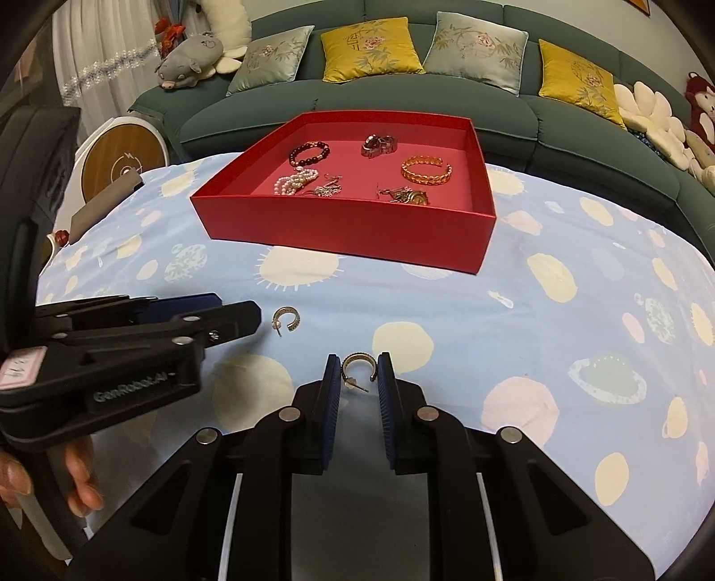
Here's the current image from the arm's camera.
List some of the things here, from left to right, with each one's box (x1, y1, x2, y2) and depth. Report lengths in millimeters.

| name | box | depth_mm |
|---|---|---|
| red box | [191, 111, 496, 274] | 312 |
| white pearl bracelet | [274, 166, 319, 195] | 267 |
| amber bracelet | [401, 156, 452, 185] | 266 |

